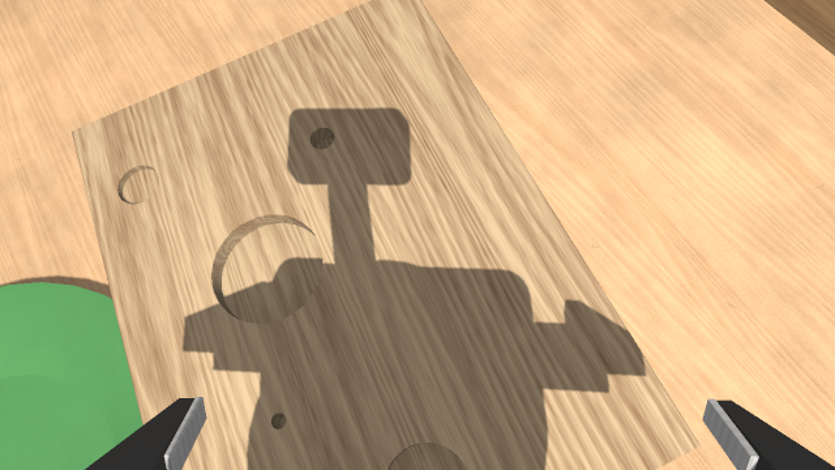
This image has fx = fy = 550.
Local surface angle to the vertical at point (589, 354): 90°
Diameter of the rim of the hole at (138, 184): 0.017 m
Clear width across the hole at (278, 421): 0.005 m
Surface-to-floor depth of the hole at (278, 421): 0.009 m
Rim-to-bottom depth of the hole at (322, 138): 0.008 m
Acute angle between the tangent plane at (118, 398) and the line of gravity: 69°
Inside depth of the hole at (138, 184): 0.003 m
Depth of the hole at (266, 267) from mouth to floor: 0.009 m
